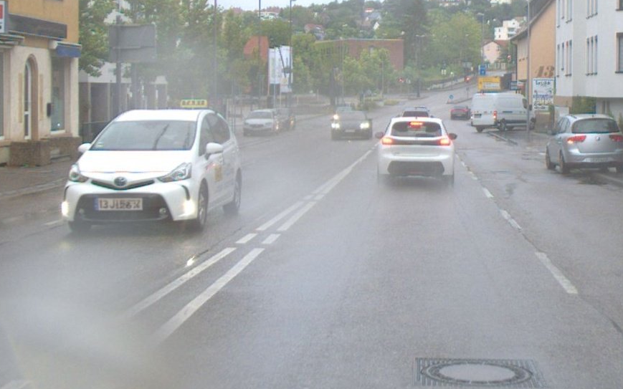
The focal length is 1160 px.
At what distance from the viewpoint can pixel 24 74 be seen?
3259 cm

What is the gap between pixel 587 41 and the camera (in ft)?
196

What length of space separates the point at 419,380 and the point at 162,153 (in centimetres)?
964

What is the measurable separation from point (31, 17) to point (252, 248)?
853 inches

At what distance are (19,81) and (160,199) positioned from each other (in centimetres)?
1821

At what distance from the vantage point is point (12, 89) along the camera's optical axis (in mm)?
31861

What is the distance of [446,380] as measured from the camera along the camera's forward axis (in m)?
6.85

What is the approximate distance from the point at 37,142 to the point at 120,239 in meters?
18.8

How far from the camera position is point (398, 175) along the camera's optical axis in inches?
956

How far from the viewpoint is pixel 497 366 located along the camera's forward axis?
7135mm

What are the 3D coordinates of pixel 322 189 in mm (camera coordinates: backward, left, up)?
(-23558, -219, 95)

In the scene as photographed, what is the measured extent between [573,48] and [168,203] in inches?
1878

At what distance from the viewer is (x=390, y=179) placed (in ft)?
79.7

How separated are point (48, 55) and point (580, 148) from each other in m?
15.8

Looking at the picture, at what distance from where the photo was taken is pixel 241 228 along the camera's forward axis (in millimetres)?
16149

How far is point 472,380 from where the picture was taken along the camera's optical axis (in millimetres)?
6847

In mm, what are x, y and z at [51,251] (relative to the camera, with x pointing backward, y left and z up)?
(-13780, 2974, -606)

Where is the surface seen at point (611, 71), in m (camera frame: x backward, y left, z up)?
(-53.28, -14.09, 5.51)
